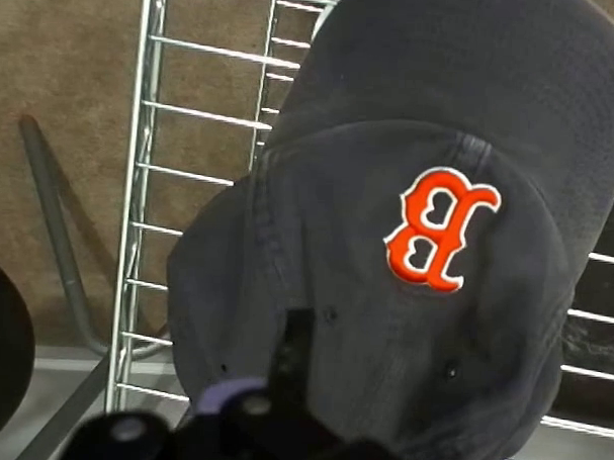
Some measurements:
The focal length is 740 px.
Operator: How do the dark grey cap @ [366, 315] and point [182, 77] compare, which is closer to the camera?
Robot: the dark grey cap @ [366, 315]
Operator: Pick the nearer of point [200, 259] and point [97, 86].
Robot: point [200, 259]
Operator: What's the distance to point [78, 376] from the camera position?
Robot: 54.5 inches
Operator: Compute the depth of point [340, 363] in camera coordinates.
Robot: 12.1 inches
Operator: Looking at this photo, what's the depth of point [489, 60]?
Robot: 11.8 inches
